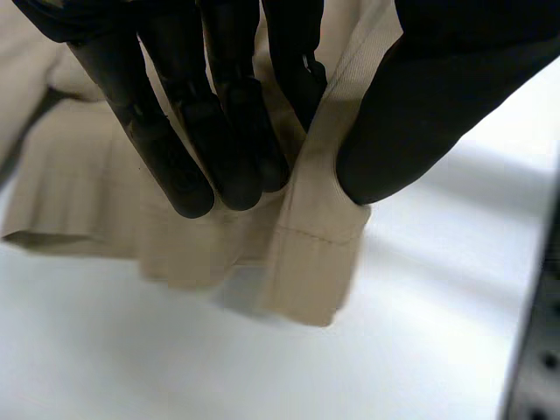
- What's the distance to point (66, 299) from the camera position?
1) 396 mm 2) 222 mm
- 2
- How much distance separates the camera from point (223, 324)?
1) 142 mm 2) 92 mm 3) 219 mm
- 3
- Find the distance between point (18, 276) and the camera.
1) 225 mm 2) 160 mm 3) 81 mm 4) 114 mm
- 1
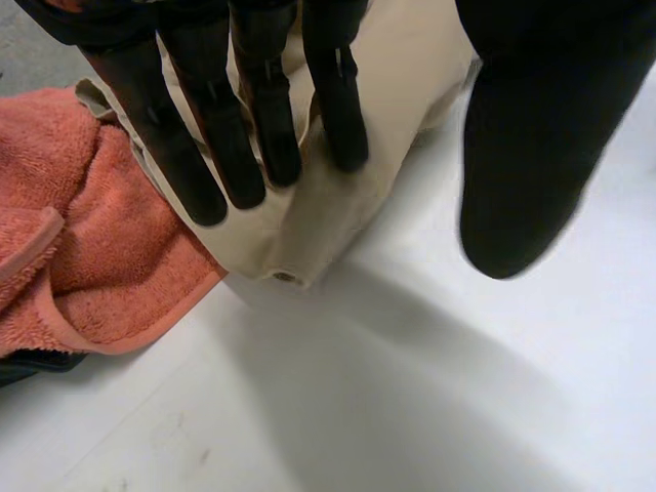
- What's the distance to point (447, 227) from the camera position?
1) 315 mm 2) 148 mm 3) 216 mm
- 3
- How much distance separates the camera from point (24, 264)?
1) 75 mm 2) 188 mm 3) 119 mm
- 2
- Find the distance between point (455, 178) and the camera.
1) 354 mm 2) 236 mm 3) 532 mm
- 2
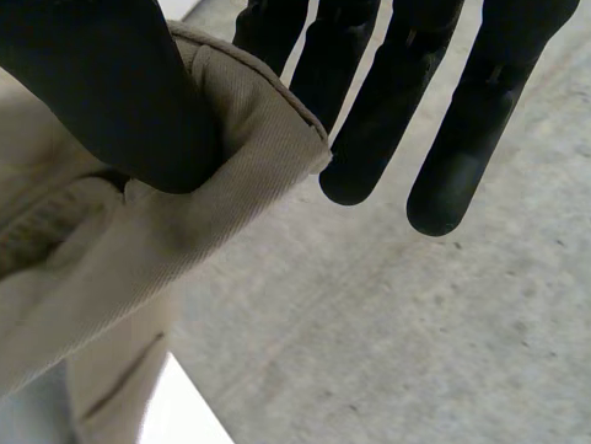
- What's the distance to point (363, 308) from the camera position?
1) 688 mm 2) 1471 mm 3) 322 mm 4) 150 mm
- 1
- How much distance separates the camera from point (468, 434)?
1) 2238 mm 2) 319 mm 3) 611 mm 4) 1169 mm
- 3
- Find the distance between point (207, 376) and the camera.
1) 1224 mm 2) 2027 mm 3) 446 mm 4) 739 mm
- 4
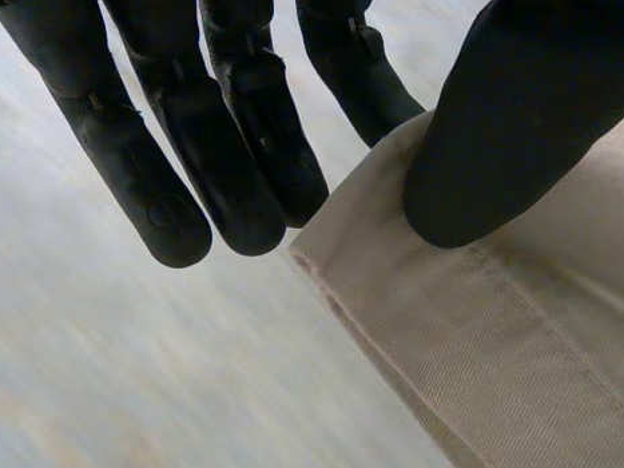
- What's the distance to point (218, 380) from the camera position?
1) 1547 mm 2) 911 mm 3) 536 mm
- 3
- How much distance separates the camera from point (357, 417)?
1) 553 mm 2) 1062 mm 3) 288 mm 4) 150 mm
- 1
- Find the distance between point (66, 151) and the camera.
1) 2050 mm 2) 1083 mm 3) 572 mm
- 3
